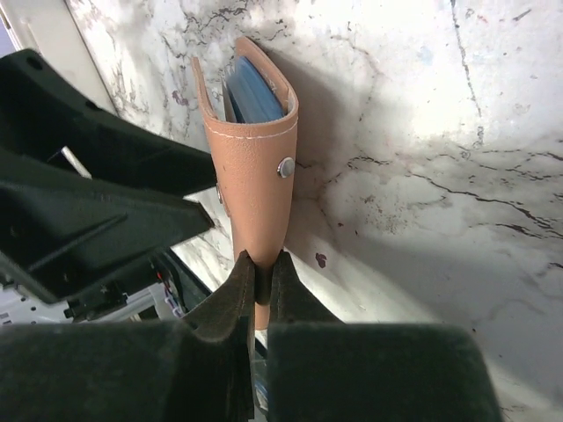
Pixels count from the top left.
Q1. How far laterally do the gripper fingers have to travel to be aligned with the card holder at <252, 154>?
A1. 0.3 cm to the left or so.

Q2. How far into the scene is the card holder at <252, 154>, counting from the camera?
A2. Estimated at 10.0 cm.

